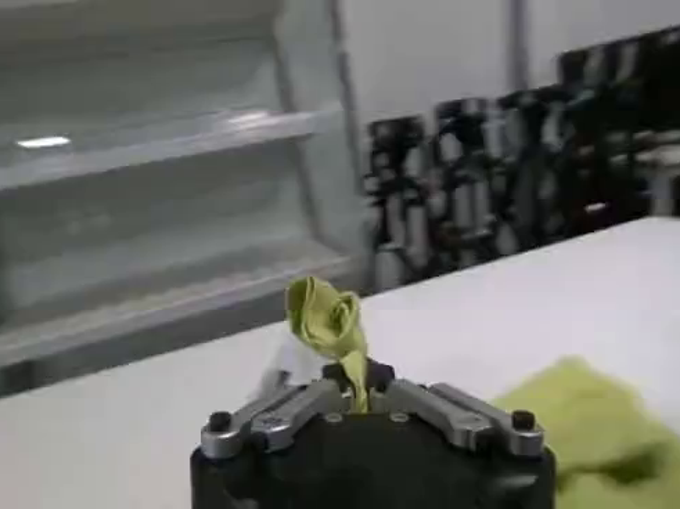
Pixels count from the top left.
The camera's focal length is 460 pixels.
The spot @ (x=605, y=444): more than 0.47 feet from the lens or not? yes
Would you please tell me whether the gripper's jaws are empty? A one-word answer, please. No
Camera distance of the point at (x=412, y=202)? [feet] 4 feet
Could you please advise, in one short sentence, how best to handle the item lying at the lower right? Please pinch a raised fold of the soft fabric and lift it gently.
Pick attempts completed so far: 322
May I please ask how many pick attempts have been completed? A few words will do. 322 pick attempts
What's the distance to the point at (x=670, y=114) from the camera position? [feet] 5 feet
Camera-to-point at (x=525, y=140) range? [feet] 5 feet
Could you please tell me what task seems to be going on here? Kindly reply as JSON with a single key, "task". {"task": "picking up and moving pieces of cloth on a table"}
